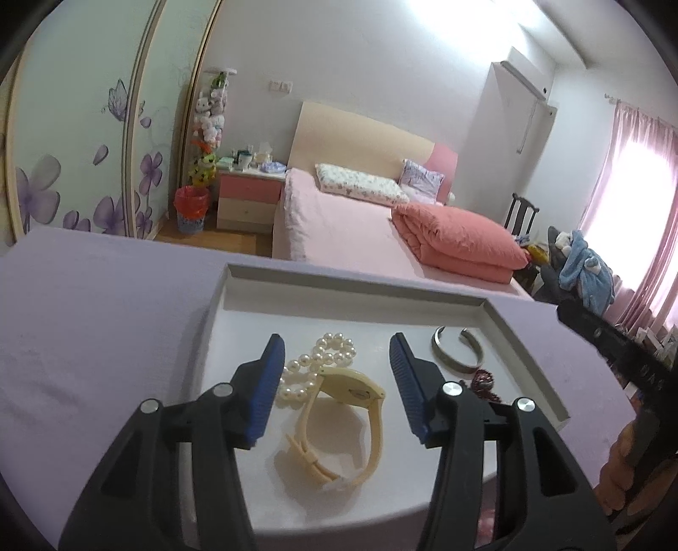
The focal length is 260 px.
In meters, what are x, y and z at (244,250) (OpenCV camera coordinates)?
(-0.622, -0.176, 1.645)

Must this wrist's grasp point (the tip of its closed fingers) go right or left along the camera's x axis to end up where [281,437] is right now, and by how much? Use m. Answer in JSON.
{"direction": "left", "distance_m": 0.036}

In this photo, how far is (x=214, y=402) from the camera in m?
0.07

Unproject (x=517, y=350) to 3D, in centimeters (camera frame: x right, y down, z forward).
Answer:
(21.5, 8.8, 25.0)

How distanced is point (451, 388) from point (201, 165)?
1.99 metres

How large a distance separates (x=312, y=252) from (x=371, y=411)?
861 mm

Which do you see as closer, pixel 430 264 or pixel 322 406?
pixel 322 406

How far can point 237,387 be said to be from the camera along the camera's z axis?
0.250 ft

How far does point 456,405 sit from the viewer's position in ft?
0.22

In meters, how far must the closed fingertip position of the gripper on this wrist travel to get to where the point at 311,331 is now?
0.10

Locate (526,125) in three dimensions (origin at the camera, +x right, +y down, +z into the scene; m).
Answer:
(2.107, -1.698, 1.970)

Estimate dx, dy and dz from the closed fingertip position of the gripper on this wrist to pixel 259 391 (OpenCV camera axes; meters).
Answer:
(-0.026, 0.003, -0.053)

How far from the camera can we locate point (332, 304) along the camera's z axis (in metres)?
0.26

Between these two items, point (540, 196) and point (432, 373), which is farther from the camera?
point (540, 196)

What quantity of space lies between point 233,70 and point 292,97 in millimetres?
515

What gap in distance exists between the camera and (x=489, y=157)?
215.3 cm

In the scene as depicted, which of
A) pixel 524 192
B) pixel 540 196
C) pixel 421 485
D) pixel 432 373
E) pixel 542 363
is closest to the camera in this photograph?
pixel 432 373

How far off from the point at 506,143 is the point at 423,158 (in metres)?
1.12

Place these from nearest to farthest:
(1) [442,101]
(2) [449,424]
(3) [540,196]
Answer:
(2) [449,424] → (1) [442,101] → (3) [540,196]

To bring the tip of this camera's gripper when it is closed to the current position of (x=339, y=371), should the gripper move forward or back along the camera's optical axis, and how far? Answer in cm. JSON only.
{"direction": "forward", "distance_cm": 2.5}

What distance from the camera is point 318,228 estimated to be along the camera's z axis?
116.5 centimetres

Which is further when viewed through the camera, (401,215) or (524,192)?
(524,192)

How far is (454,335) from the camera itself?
0.919 feet

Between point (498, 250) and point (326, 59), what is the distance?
1798 millimetres

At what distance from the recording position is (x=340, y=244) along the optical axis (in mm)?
1098

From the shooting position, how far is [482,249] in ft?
3.70

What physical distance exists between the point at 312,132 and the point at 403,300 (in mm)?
1873
